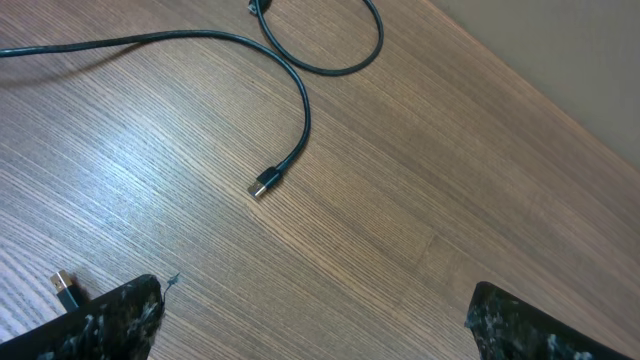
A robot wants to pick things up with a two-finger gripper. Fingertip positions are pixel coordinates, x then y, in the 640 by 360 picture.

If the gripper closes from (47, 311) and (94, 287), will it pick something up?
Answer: Yes

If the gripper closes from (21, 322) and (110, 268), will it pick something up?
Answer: Yes

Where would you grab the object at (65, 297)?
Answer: [[33, 313], [97, 270]]

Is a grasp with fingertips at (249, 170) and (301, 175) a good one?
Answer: No

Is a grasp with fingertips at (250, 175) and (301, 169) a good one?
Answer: No

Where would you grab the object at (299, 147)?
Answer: [[254, 149], [299, 195]]

